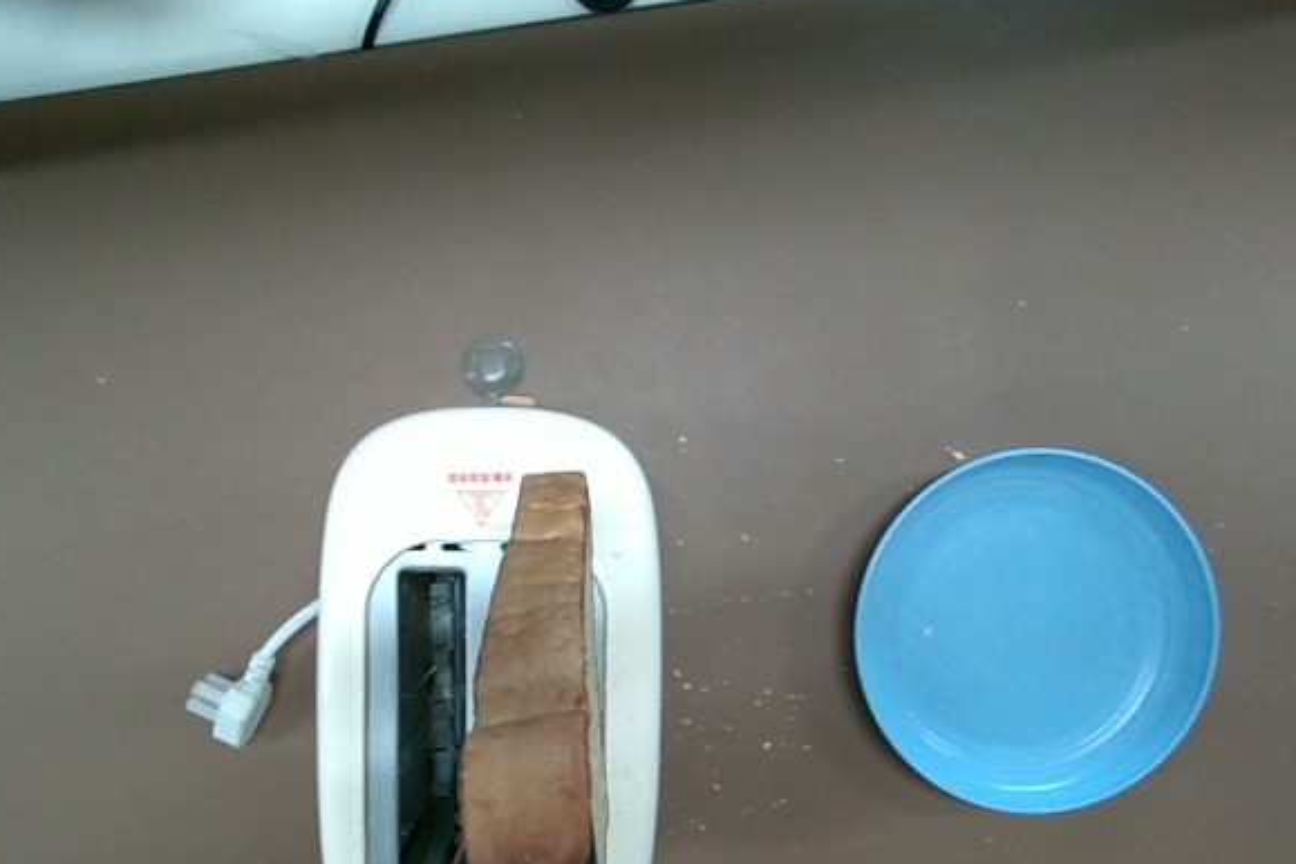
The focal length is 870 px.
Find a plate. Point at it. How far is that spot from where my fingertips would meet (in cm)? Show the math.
Where the fingertips would meet: at (532, 850), depth ≈ 16.4 cm
Plate: at (1039, 618), depth ≈ 48.2 cm
Ahead = object depth - fingertip depth = 48.2 - 16.4 = 31.8 cm
Right of the fingertips ≈ 26.3 cm
Down from the fingertips ≈ -0.8 cm
Total distance = √(ahead² + right² + down²) = √(31.8² + 26.3² + (-0.8)²) = 41.3 cm
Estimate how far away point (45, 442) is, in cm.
47.2
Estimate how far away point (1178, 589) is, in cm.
47.2
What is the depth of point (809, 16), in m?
0.478
